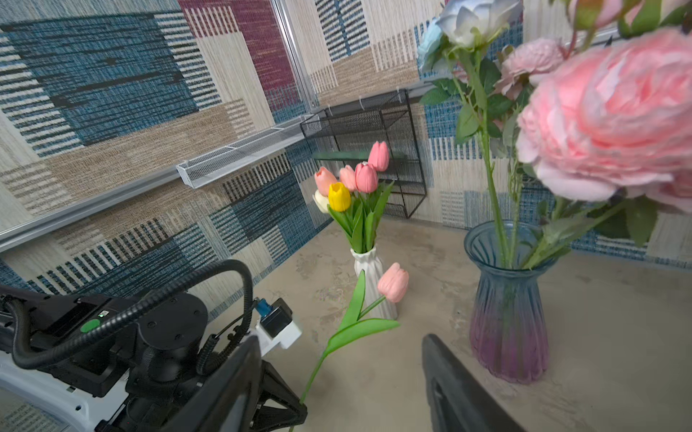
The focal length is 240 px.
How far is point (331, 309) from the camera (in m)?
0.608
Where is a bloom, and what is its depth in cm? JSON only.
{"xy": [606, 125], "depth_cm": 10.7}
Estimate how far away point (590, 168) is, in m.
0.120
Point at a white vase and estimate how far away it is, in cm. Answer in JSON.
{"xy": [368, 257], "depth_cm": 44.8}
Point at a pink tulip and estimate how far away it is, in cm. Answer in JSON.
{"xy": [393, 285], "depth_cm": 34.2}
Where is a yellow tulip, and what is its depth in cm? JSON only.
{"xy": [340, 195], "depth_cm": 36.2}
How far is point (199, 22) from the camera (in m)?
0.651
